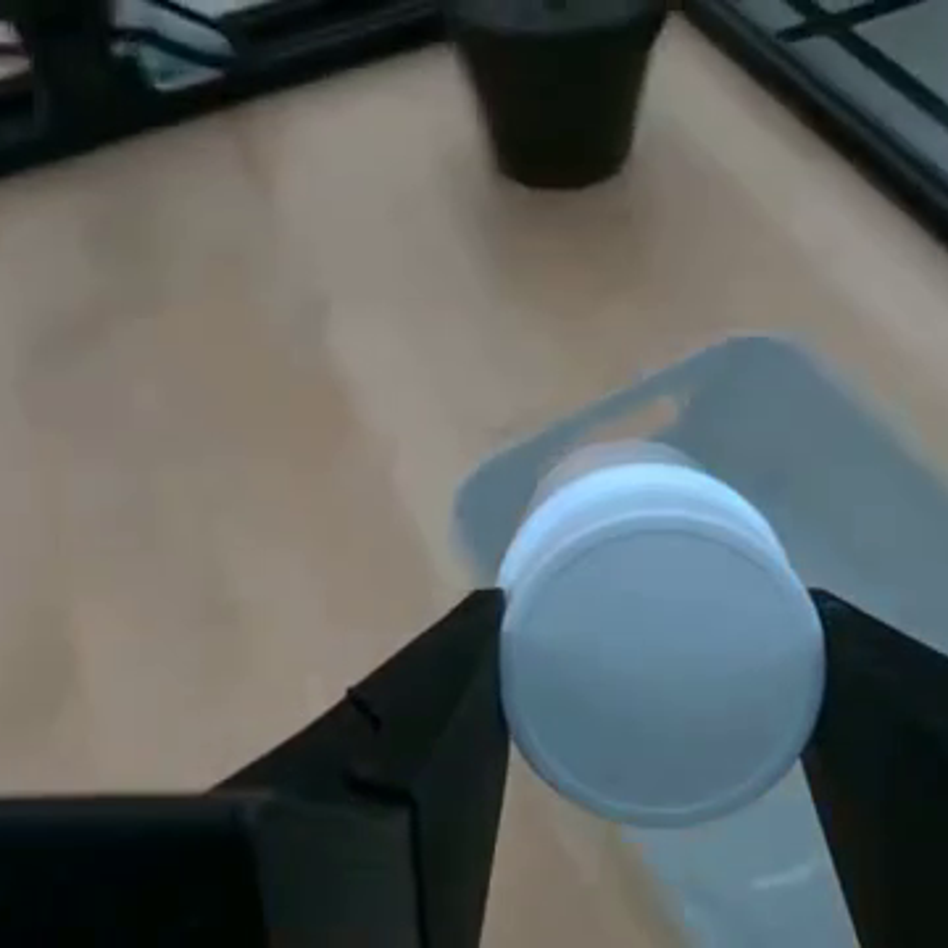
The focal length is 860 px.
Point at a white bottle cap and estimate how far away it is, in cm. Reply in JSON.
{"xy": [659, 635], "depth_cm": 9.2}
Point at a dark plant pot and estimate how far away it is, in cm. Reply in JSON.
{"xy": [554, 53], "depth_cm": 38.8}
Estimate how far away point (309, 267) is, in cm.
44.2
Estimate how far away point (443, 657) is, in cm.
8.5
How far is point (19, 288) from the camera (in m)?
0.441
